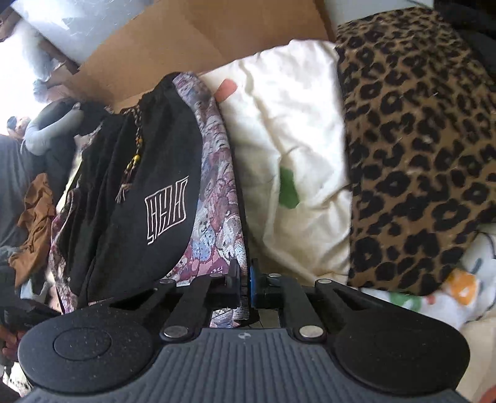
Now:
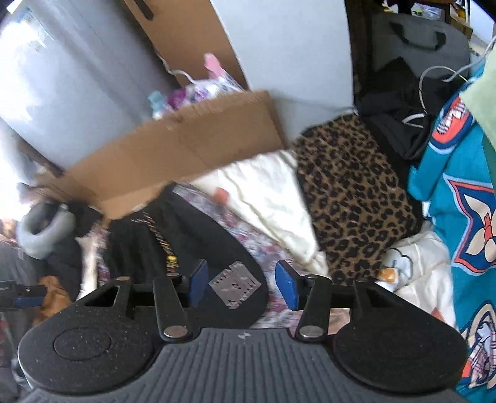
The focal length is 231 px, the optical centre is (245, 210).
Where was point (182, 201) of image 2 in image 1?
[173, 91]
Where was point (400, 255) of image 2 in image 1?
[490, 253]
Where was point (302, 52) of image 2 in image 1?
out of view
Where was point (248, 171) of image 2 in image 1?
[269, 58]
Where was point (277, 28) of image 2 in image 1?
out of view
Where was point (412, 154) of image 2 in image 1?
out of view
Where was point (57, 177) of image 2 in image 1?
[73, 74]
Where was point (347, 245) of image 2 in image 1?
[406, 188]
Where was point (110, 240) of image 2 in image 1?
[97, 136]
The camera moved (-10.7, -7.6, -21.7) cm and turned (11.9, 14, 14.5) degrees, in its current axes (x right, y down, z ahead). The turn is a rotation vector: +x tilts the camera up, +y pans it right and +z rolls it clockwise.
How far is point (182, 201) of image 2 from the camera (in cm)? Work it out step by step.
Same point in image 1: (173, 91)
Lens distortion: too large to triangulate
Depth ~ 58.6 cm
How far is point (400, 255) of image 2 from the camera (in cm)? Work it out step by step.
Same point in image 1: (490, 253)
Lens distortion: too large to triangulate
Depth ~ 37.9 cm
